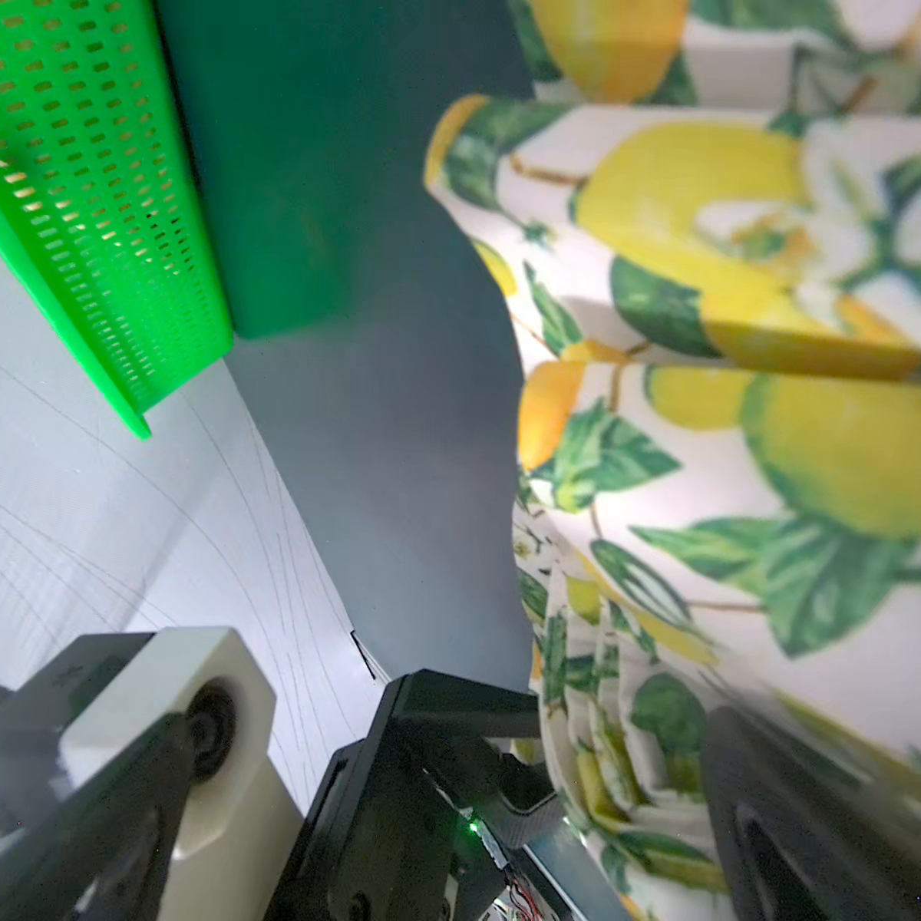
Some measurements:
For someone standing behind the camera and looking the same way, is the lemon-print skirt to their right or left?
Right
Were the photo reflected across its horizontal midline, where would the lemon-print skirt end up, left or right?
Right
